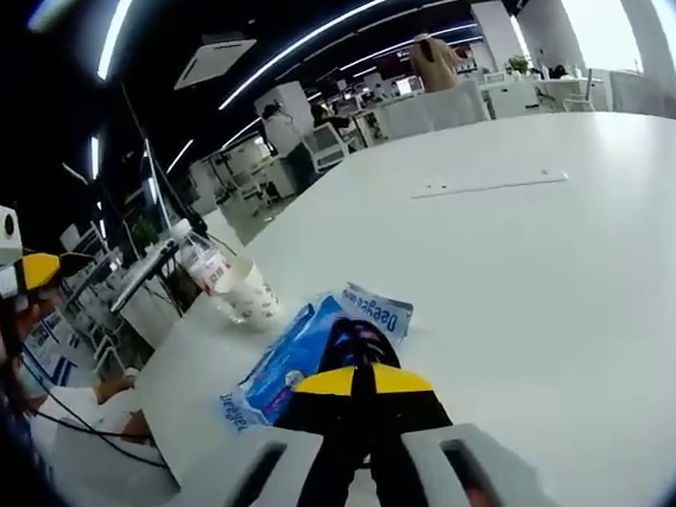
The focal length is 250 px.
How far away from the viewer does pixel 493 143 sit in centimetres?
52.4

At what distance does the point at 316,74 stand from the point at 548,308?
6280 mm

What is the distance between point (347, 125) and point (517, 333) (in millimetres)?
3409

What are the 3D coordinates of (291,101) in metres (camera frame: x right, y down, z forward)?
(-1.044, -3.252, 4.623)

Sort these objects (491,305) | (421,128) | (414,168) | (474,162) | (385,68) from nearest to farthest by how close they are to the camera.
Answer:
(491,305), (474,162), (414,168), (421,128), (385,68)

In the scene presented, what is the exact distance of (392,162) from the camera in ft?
2.378

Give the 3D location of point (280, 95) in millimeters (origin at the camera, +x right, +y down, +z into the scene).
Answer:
(-1273, -3364, 4510)

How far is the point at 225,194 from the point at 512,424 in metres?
5.717

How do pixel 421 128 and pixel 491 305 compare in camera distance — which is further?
pixel 421 128

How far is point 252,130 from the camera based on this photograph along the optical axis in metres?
4.897

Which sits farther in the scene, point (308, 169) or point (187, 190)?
point (187, 190)

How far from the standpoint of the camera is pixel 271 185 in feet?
14.982

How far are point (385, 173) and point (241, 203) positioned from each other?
4.772 meters

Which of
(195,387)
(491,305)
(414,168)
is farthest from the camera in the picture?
(414,168)

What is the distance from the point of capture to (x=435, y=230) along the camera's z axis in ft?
1.107

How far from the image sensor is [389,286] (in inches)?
11.48

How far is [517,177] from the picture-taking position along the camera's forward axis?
346 mm

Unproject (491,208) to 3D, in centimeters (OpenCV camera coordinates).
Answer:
(22.4, -6.7, 31.6)

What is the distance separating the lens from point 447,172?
487 millimetres

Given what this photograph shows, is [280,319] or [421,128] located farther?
[421,128]

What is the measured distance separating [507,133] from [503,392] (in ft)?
2.356

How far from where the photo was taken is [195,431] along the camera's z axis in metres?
0.216

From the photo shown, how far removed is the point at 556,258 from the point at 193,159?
19.885 ft
